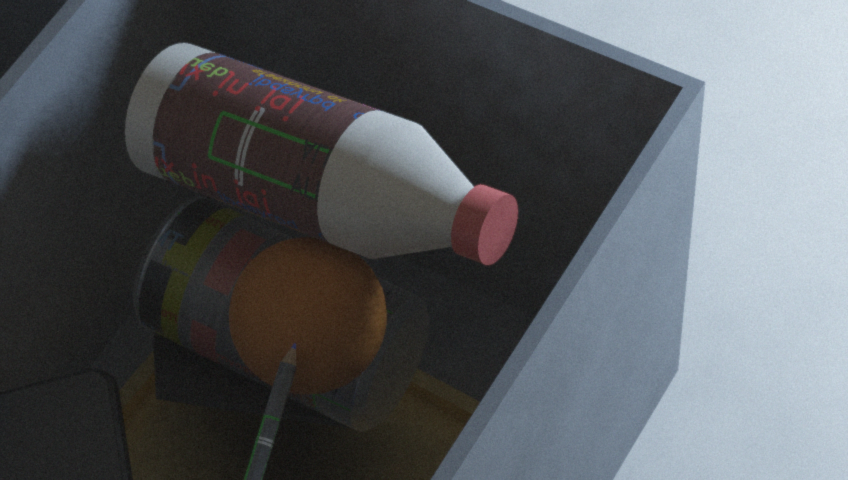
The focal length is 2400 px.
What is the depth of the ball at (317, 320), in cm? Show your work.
Actual span ≈ 6.6 cm
Endpoints: (233, 289), (380, 344)
Span in pixels = √((380 - 233)² + (344 - 289)²) = 157 px
Depth = focal length × actual span / span in pixels = 2400 × 6.6 / 157 = 100.9 cm
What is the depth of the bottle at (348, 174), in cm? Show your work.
Actual span ≈ 17.6 cm
Endpoints: (131, 96), (512, 233)
Span in pixels = √((512 - 131)² + (233 - 96)²) = 405 px
Depth = focal length × actual span / span in pixels = 2400 × 17.6 / 405 = 104.3 cm
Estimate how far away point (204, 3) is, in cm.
112.7
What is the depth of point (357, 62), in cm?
109.8
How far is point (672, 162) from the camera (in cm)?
99.2
